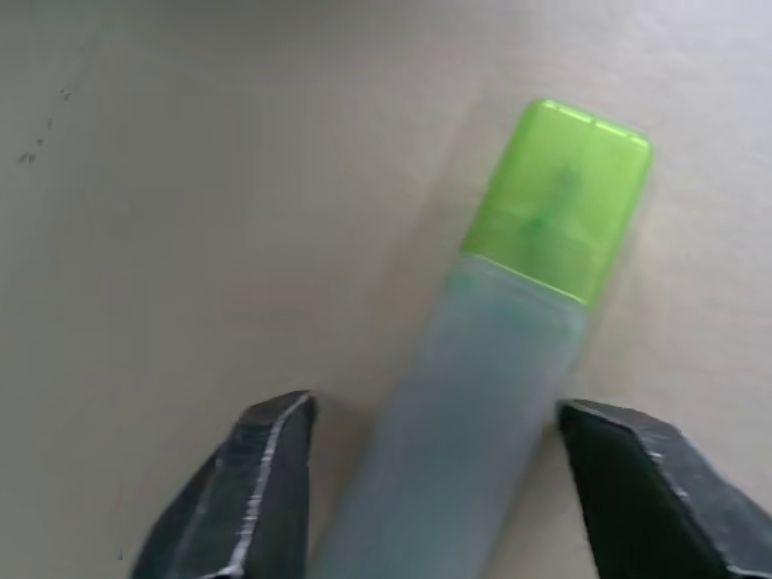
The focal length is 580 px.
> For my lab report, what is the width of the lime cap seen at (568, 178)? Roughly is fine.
about 1 in
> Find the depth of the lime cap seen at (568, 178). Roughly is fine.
about 4 in
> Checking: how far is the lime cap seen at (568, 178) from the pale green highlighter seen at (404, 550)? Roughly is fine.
about 3 in
